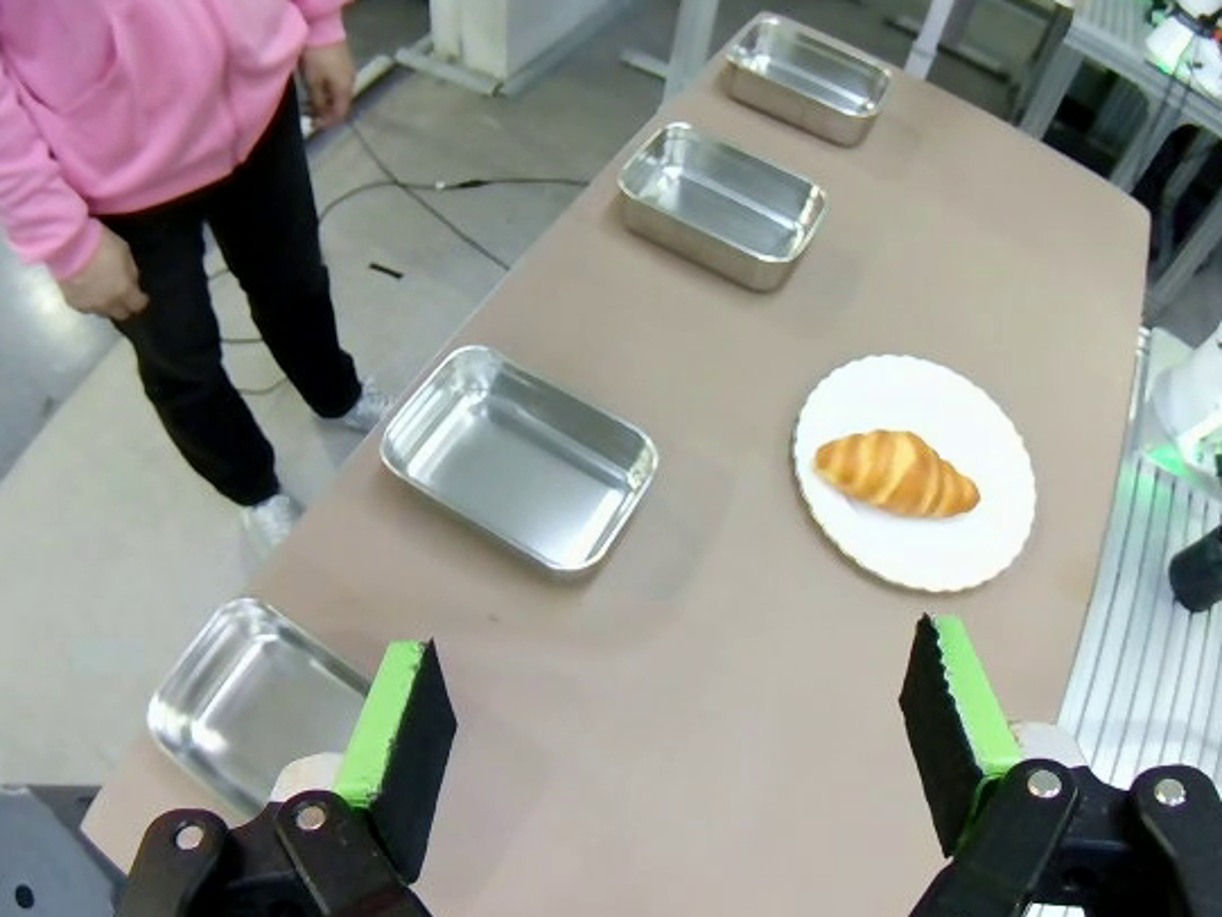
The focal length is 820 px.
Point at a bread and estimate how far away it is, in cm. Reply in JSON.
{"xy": [888, 468], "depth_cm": 62.5}
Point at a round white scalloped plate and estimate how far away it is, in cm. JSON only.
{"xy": [922, 398], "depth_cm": 69.9}
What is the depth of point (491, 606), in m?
0.58
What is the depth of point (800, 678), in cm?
57.6
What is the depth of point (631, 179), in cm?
77.0
